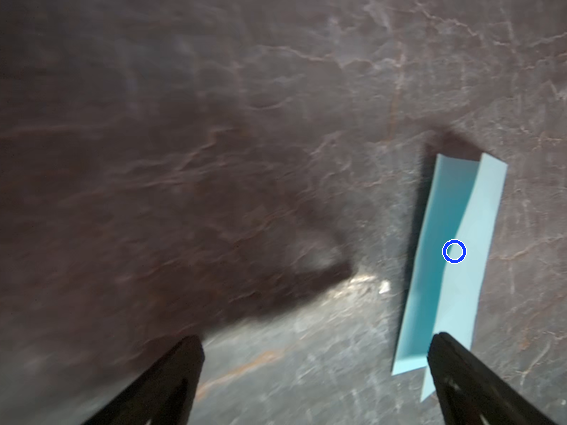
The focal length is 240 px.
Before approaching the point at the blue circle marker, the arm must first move 8 cm to the right and 1 cm up.
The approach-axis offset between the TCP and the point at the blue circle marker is 5 cm.
